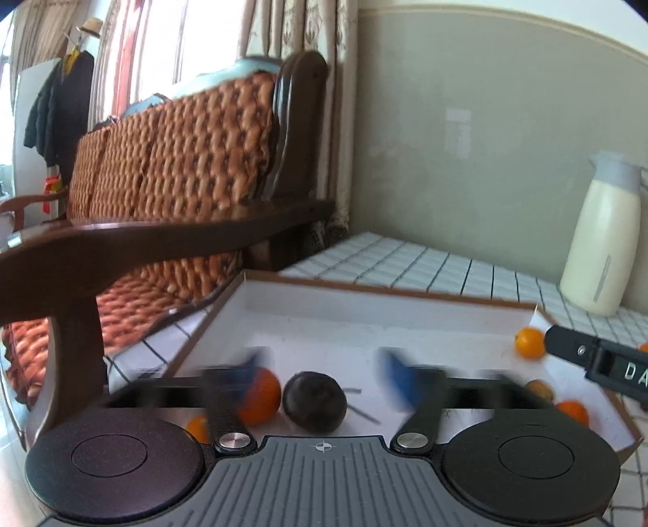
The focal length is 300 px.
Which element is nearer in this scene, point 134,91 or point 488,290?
point 488,290

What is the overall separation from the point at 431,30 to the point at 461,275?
530 mm

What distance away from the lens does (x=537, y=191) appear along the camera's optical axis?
46.3 cm

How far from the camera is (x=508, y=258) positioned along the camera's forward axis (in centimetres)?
53.5

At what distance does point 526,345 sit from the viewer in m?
0.251

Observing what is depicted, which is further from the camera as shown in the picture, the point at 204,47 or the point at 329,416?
the point at 204,47

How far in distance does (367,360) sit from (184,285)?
0.536m

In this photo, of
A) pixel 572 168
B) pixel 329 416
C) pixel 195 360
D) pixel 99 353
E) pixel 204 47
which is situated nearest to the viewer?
pixel 329 416

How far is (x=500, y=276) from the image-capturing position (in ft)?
1.561

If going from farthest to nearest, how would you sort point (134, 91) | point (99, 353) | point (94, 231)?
point (134, 91) > point (99, 353) > point (94, 231)

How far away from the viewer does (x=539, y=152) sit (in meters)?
0.437

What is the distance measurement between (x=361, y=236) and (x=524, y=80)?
490 mm

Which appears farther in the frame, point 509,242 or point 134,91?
point 134,91

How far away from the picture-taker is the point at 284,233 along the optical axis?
1.853ft

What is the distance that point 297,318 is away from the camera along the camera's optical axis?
0.304 meters

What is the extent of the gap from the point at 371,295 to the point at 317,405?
0.160 meters

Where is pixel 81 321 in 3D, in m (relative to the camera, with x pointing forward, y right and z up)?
(0.251, -0.266, -0.045)

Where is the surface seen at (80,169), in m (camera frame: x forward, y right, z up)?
(1.097, -1.246, 0.569)

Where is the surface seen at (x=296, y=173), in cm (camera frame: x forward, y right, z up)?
(57.7, -5.4, 21.3)

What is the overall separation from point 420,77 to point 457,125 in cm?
13.3

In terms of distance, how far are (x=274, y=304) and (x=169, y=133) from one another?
68.1 centimetres

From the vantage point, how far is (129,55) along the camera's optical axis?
112.2 centimetres

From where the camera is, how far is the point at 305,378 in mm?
162
